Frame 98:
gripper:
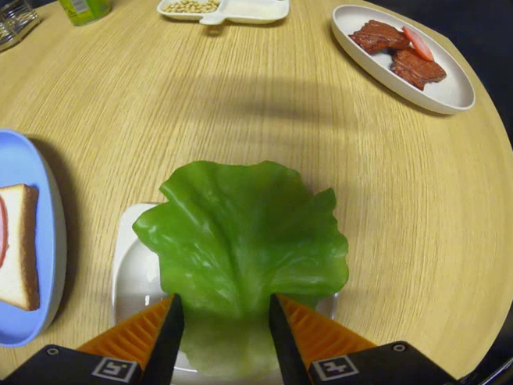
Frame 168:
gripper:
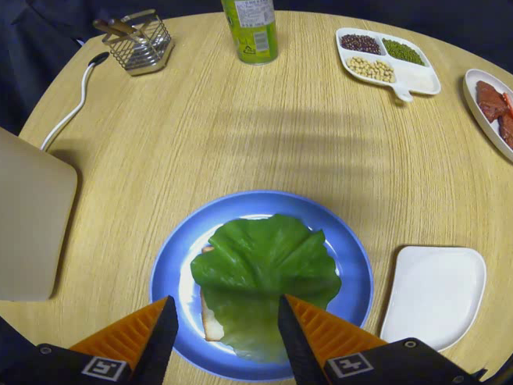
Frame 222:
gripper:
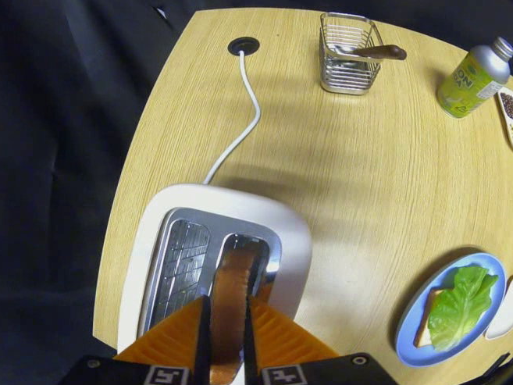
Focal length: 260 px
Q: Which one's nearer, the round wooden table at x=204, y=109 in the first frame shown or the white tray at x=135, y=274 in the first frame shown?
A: It's the white tray.
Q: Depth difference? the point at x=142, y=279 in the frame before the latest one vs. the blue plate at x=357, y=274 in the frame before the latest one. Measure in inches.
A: by 1.5 inches
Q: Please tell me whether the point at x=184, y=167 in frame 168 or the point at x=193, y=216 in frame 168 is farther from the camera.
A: The point at x=184, y=167 in frame 168, I'd say.
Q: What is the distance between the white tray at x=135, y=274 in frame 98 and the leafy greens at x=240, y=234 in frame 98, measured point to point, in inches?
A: Close to 2.9 inches.
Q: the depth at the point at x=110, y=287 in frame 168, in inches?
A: Around 9.7 inches.
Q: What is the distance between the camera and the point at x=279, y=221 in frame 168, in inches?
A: 9.2 inches.
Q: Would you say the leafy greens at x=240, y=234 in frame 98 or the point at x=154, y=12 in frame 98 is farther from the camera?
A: That's the point at x=154, y=12 in frame 98.
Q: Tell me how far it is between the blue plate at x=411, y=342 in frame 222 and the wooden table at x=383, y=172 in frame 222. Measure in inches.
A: About 11.0 inches apart.
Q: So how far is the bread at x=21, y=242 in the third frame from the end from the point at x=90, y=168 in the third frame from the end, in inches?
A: 3.3 inches
